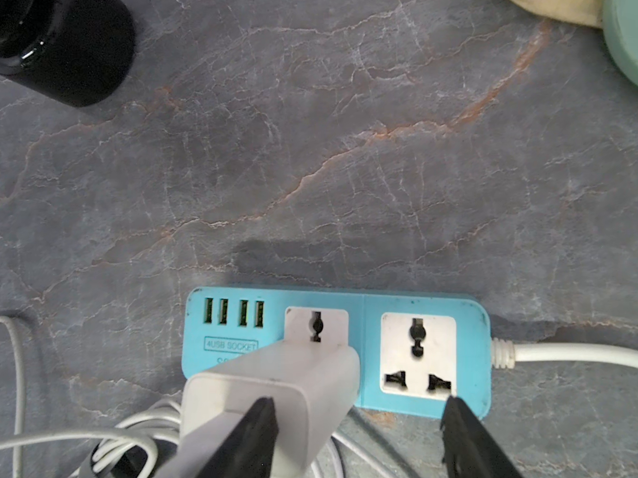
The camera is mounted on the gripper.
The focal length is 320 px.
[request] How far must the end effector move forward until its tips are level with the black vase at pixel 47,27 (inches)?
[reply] 7.0 in
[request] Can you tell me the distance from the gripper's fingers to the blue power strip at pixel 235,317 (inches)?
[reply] 3.9 in
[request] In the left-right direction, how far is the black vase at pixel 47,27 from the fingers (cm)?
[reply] Left: 20.0 cm
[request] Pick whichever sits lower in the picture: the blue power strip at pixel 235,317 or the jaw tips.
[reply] The jaw tips
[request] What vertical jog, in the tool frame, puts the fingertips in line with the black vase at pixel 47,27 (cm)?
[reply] Up: 11.0 cm
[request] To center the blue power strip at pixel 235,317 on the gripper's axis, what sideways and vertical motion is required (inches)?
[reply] Left: 2.5 in, down: 0.9 in
